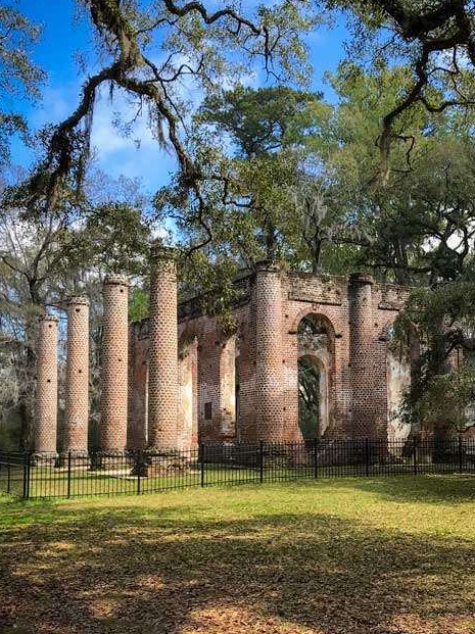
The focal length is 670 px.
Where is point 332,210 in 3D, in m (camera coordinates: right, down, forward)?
(4.88, -5.40, 34.42)

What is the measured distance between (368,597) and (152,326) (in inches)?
661

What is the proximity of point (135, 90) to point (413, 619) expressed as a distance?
840cm

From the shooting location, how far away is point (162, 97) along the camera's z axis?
1110cm

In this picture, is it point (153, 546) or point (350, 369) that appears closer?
point (153, 546)

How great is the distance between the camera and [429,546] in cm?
804

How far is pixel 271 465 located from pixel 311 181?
51.4 feet

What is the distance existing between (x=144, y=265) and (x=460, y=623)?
29.5 feet

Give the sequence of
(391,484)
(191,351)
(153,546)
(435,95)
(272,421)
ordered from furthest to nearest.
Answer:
(191,351), (272,421), (391,484), (435,95), (153,546)

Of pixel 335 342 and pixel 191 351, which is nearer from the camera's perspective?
pixel 335 342

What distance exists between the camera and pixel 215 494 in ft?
49.5

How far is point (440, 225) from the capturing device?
109ft

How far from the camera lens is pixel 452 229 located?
31216mm

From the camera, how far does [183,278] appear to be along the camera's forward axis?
41.3 ft

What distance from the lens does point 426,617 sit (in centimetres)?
511

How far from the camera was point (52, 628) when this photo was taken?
203 inches

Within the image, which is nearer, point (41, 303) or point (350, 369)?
point (350, 369)

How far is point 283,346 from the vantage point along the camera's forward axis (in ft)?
77.8

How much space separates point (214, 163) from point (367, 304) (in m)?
14.9

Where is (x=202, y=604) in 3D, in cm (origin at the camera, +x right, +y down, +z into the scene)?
(-30, 248, 565)

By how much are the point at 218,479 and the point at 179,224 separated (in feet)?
30.7

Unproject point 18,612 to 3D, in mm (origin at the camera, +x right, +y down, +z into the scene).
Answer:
(-1827, 2474, 5602)

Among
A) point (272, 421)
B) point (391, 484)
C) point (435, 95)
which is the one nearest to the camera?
point (435, 95)
